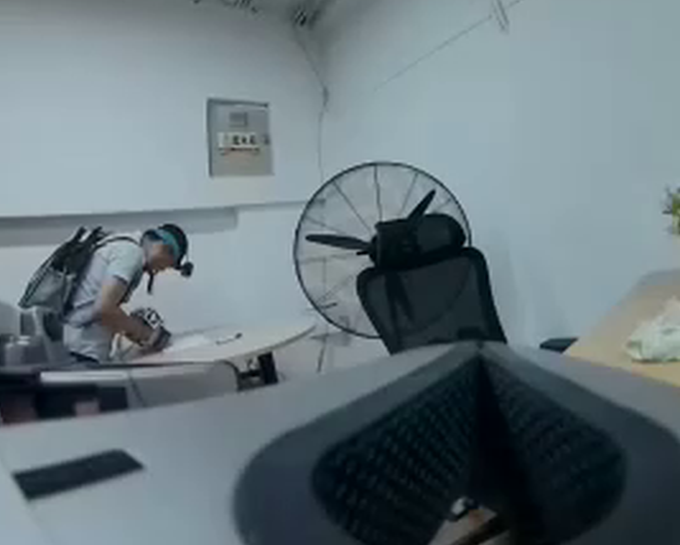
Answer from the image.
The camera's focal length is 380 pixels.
Prompt: Locate any pack and estimate the distance from the camera (mm).
Response: column 676, row 329, 539 mm

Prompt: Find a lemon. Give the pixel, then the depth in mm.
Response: The camera can't see the lemon from here.

Prompt: Depth reading at the point at column 645, row 245?
Response: It's 1161 mm away.

Prompt: what is distance between the point at column 416, row 154 and the point at column 627, row 324
Response: Estimated: 1654 mm.

